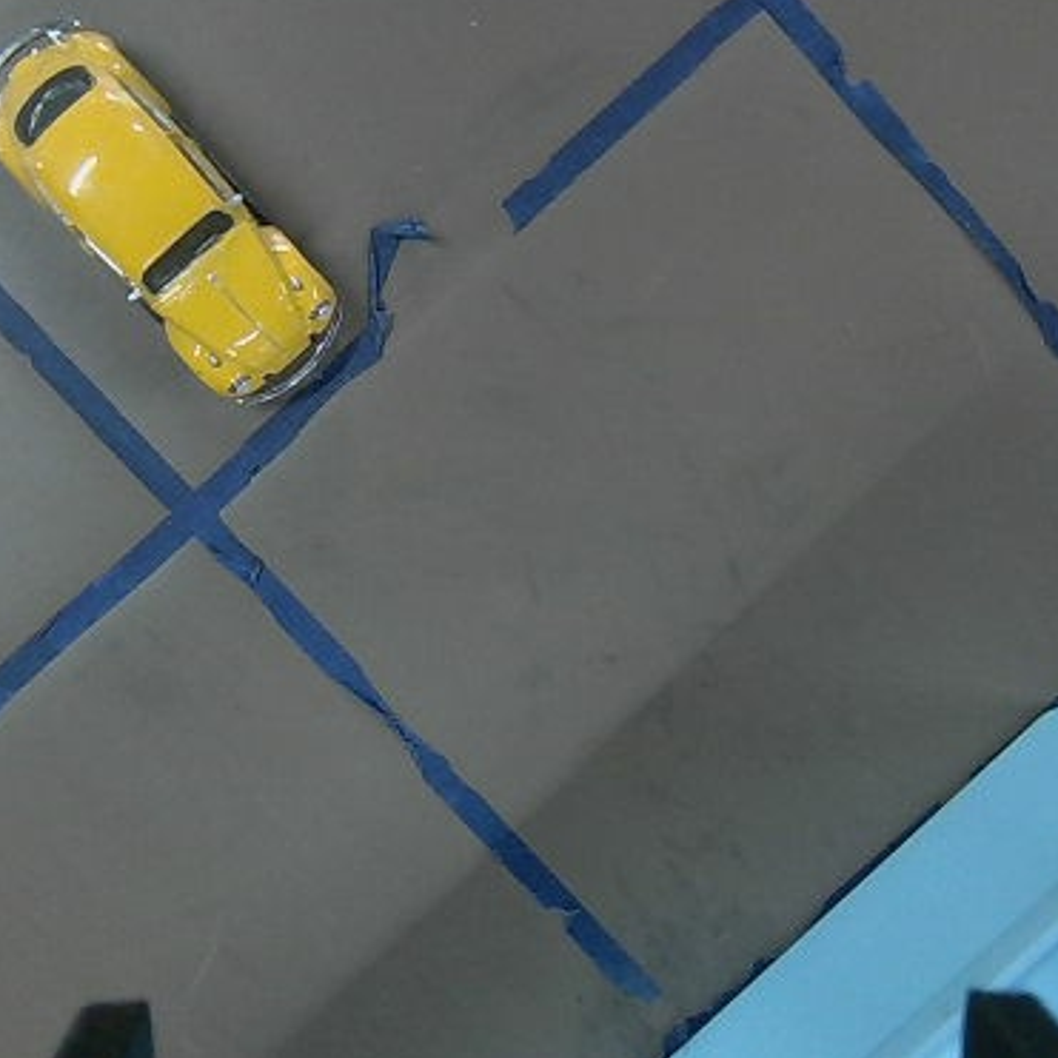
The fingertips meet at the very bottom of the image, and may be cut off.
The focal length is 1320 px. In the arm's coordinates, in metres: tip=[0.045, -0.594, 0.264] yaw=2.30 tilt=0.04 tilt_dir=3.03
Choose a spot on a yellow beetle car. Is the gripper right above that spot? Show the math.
Yellow beetle car: pixel (75, 121)
Going straight down, the gripper lands at: (467, 676)
Offset right in the image ≈ -0.108 m
Offset up in the image ≈ 0.165 m
Image right, in the arm's axes = (cos(yaw), sin(yaw)) = (cos(2.30), sin(2.30)) = (-0.666, 0.746)
Image up, in the arm's axes = (-sin(yaw), cos(yaw)) = (-0.746, -0.666)
Move = offset right × image right + offset up × image up = -0.108 × (-0.666, 0.746) + 0.165 × (-0.746, -0.666) = (-0.051, -0.190) m
Goal = tip + move = (0.045, -0.594) + (-0.051, -0.190) = (-0.006, -0.784) m
Length of the move = √((-0.051)² + (-0.190)²) = 0.197 m
Lined up (within 0.02 m)? 0.197 ≥ 0.02, so no
